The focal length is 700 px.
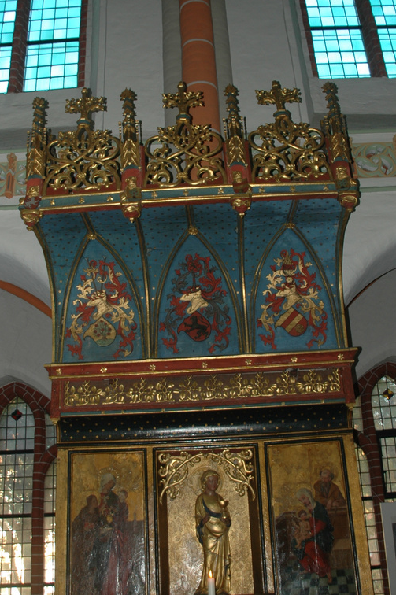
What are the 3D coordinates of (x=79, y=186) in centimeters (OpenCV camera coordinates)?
(-93, -87, 556)

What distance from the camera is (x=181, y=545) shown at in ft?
18.7

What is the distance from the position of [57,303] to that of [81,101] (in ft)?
5.67

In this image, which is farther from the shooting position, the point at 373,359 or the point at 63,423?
the point at 373,359

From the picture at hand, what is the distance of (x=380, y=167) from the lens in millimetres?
6779

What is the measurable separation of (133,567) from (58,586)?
587mm

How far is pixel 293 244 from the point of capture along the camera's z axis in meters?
6.10

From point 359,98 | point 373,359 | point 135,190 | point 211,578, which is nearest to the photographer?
point 211,578

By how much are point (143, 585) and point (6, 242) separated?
3.19 meters

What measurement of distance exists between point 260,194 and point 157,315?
57.0 inches

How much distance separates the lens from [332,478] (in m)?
5.75

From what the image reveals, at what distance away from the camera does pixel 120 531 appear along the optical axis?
223 inches

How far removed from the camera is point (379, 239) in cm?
637

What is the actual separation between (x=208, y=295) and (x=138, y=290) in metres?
0.61

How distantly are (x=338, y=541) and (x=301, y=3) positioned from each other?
655 centimetres

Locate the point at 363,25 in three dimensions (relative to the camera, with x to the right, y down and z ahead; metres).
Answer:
(2.09, -3.44, 8.88)

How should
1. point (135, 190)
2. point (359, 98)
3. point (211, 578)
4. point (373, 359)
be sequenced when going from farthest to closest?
point (373, 359)
point (359, 98)
point (135, 190)
point (211, 578)

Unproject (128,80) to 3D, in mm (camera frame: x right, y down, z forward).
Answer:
(-752, -2356, 7673)

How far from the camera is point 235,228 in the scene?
19.6ft

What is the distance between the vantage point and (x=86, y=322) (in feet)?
20.1

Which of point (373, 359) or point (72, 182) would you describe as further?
point (373, 359)

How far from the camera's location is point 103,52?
7.99m

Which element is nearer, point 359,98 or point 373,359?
point 359,98
